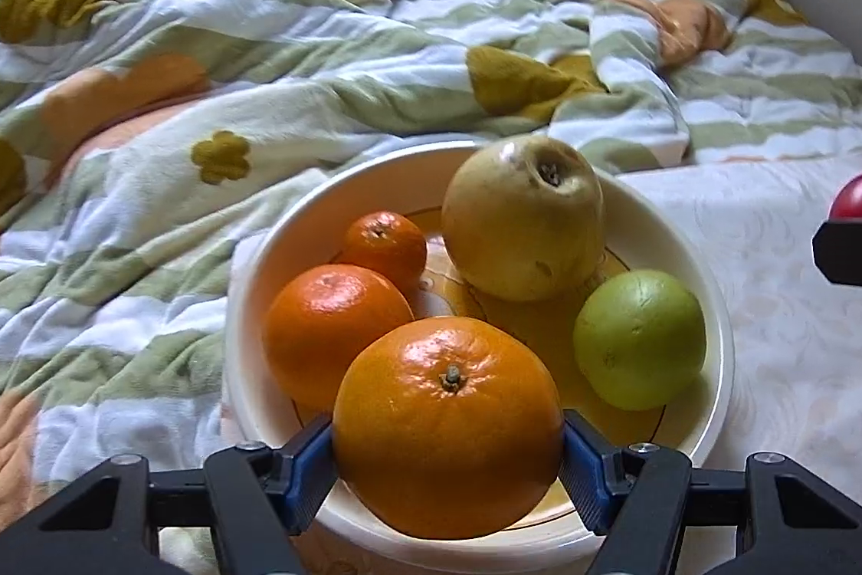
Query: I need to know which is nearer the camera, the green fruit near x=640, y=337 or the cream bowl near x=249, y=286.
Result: green fruit
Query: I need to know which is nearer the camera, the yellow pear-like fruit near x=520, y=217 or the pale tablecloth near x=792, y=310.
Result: yellow pear-like fruit
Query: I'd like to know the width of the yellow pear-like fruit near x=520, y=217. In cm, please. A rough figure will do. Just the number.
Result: 7
